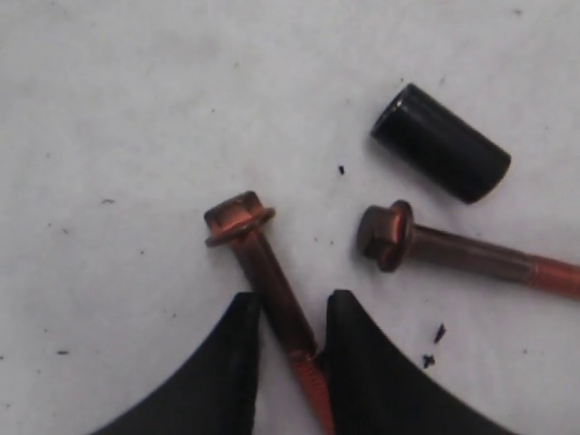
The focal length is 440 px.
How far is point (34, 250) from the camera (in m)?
0.124
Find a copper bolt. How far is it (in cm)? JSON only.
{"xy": [390, 237], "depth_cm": 11.0}
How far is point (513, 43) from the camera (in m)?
0.124
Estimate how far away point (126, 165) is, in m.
0.123
